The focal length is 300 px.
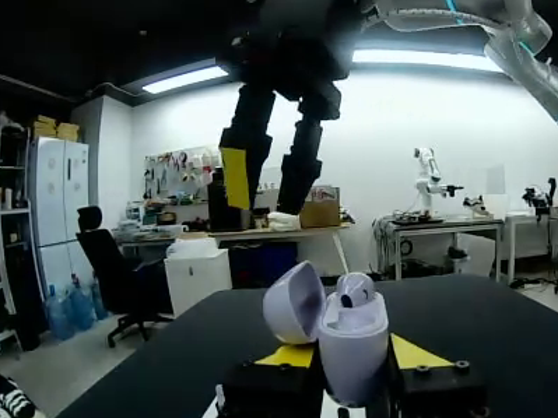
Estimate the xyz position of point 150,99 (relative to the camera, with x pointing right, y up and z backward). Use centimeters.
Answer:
(-185.9, 147.4, -363.0)

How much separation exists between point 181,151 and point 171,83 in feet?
2.759

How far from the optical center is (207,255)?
2.247m

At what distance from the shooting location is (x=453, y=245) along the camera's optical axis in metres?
2.779

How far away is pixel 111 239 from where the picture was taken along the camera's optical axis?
70.17 inches

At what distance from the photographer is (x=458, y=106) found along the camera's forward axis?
279.5 centimetres

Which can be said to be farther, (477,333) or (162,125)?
(162,125)

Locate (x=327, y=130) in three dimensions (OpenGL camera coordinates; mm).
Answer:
(507, 857, -3121)

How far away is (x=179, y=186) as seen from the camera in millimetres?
3455

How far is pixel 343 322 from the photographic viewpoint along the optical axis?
9.5 cm

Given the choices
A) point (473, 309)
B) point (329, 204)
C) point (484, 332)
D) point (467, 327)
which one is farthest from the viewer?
point (329, 204)

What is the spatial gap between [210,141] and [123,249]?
1.712 m

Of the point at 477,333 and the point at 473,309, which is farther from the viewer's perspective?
the point at 473,309

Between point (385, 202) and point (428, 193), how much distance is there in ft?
1.838

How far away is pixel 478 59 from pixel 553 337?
3.150 m

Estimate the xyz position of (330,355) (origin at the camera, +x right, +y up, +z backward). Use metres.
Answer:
(0.015, -0.050, -0.090)

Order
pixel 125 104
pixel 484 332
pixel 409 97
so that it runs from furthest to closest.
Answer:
pixel 125 104
pixel 409 97
pixel 484 332

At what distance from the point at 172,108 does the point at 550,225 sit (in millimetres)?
4988

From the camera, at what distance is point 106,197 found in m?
3.178

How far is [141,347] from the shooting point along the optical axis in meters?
0.420

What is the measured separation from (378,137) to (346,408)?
3106 mm

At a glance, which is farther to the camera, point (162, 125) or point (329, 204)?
point (162, 125)

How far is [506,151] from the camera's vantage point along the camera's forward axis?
2638 millimetres
